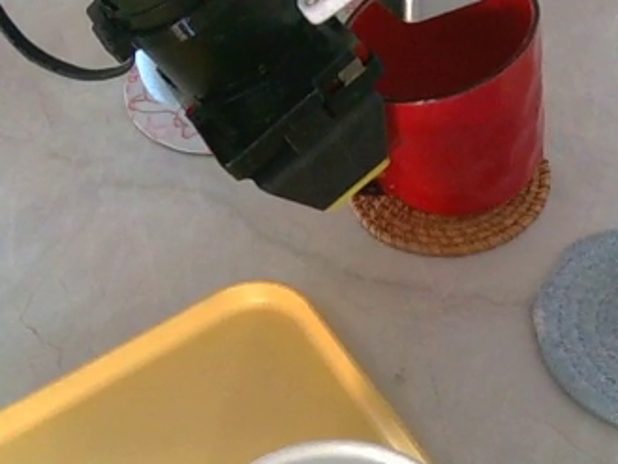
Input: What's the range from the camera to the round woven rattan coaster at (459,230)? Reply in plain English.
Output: 36.8 centimetres from the camera.
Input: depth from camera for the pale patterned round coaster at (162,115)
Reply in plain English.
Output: About 47.1 centimetres.
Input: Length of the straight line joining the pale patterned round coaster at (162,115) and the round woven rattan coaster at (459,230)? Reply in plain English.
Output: 20.8 centimetres
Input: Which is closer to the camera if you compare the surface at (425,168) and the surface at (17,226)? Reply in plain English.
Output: The surface at (425,168).
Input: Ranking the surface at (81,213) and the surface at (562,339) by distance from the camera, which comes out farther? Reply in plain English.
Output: I think the surface at (81,213).
